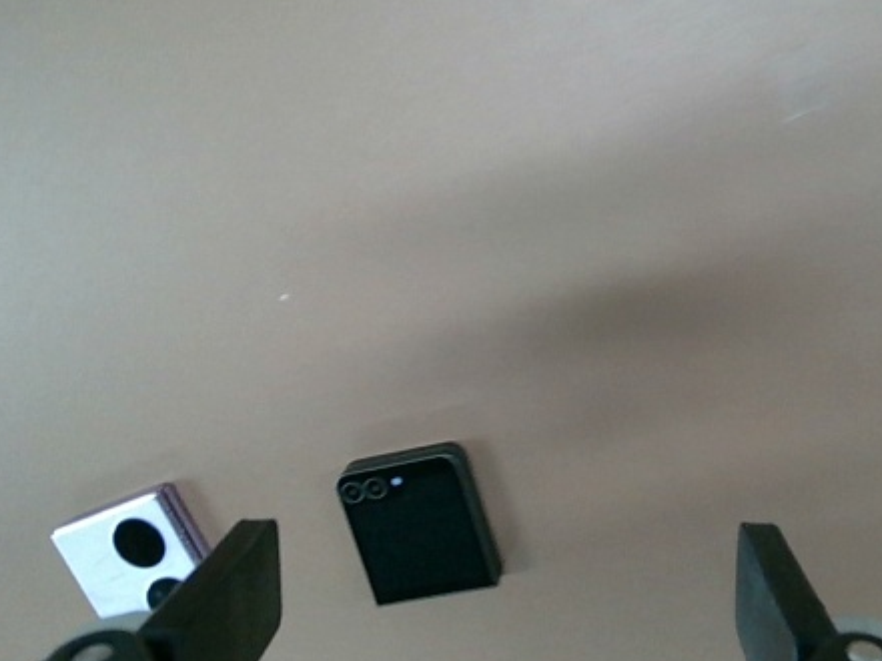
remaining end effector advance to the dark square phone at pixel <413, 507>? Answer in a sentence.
The fingertips would come level with the dark square phone at pixel <413, 507> after a forward move of 24.2 centimetres.
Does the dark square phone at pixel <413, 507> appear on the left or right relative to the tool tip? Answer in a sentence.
Relative to the end effector, the dark square phone at pixel <413, 507> falls on the left.
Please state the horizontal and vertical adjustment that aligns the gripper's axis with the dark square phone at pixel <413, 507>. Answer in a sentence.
Aligning the claw with the dark square phone at pixel <413, 507> in the tool frame takes 6.8 centimetres to the left and 9.9 centimetres down.
